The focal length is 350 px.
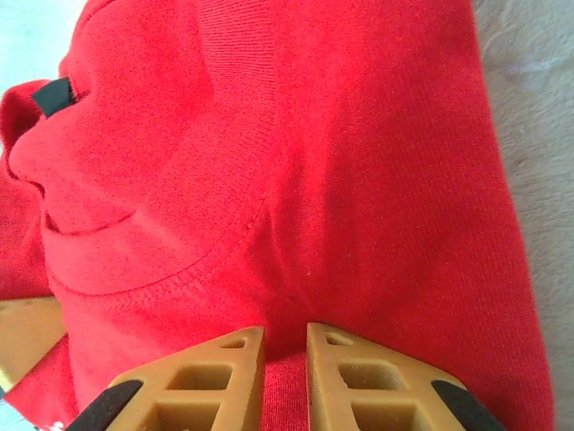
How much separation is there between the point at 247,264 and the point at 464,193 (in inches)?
2.06

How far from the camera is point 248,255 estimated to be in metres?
0.09

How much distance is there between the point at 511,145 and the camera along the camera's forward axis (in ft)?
0.21

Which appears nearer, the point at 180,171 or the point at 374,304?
the point at 374,304

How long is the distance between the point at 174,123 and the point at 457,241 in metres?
0.08

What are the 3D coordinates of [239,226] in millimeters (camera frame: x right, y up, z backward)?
(-12, -3, -89)

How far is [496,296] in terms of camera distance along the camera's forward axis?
63mm

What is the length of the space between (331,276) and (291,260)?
11 mm

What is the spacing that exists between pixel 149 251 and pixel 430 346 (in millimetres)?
79

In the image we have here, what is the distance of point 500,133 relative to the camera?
0.06m

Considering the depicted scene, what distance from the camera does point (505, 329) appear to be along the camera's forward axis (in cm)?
6.3

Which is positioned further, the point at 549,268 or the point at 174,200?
the point at 174,200

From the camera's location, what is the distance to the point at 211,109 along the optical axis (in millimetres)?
92

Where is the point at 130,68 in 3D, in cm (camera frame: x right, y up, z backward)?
(-4.2, 3.9, -9.5)

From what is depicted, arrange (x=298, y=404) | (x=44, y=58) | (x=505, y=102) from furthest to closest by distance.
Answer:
(x=44, y=58) > (x=298, y=404) > (x=505, y=102)

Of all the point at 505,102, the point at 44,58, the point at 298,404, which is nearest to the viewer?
the point at 505,102

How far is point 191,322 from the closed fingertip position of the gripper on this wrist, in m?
0.03

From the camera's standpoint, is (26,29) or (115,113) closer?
(115,113)

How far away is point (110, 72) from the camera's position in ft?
0.32

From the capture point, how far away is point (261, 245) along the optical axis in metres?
0.09

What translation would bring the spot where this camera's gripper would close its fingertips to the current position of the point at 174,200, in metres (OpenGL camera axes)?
(-0.031, 0.037, -0.003)

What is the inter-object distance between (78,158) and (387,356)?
0.333 feet

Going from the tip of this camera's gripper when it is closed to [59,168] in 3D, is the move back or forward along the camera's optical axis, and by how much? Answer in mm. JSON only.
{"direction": "forward", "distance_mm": 20}

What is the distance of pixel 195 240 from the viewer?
3.73 inches

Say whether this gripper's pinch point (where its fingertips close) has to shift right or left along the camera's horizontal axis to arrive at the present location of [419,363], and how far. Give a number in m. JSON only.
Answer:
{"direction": "right", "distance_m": 0.026}

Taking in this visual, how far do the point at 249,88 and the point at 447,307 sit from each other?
0.211ft

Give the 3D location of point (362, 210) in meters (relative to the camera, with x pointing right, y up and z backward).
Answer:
(0.016, 0.001, -0.074)
